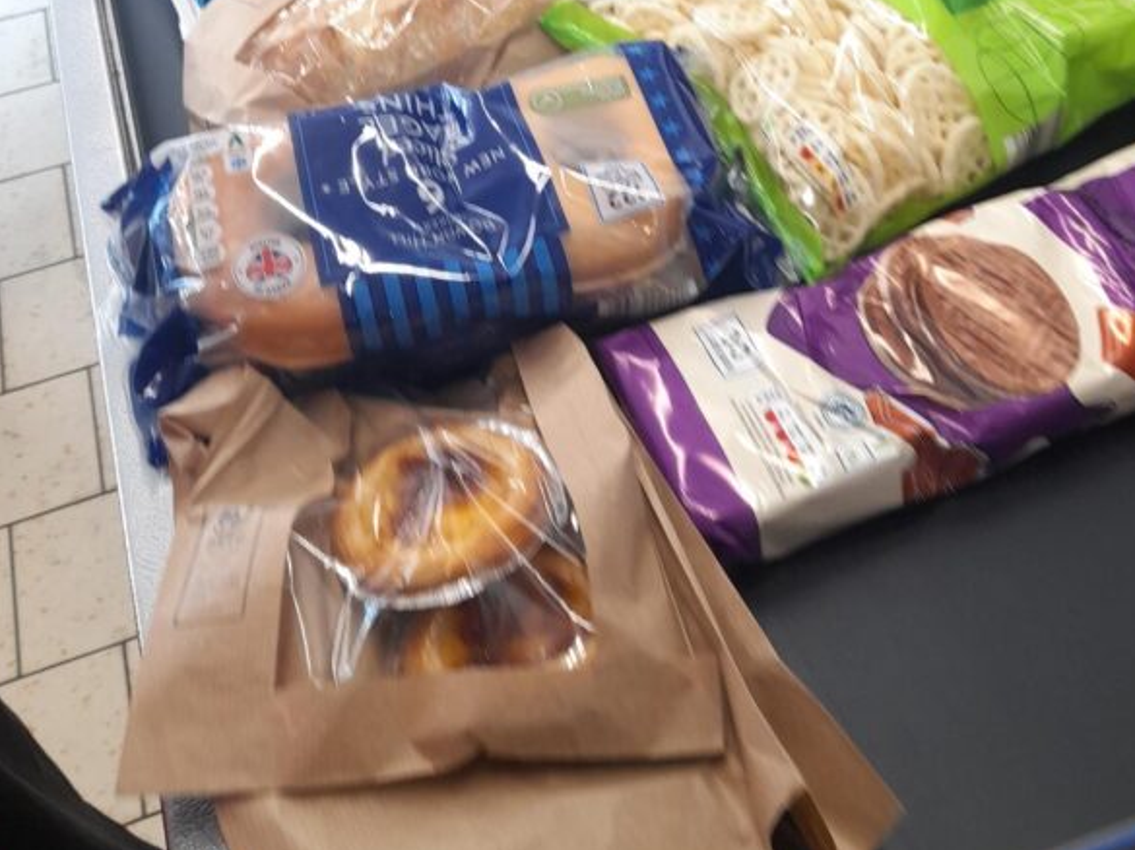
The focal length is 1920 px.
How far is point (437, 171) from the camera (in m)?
0.703
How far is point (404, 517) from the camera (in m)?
0.648
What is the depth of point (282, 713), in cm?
59.7
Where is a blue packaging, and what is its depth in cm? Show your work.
Pixel: (433, 226)
Opposite edges: (125, 280), (726, 171)
Size in pixels = √((726 - 125)² + (280 - 171)²) = 611 px
True size ≈ 22.1 cm
Depth = focal length · true size / size in pixels = 1920 · 22.1 / 611 = 69.4 cm
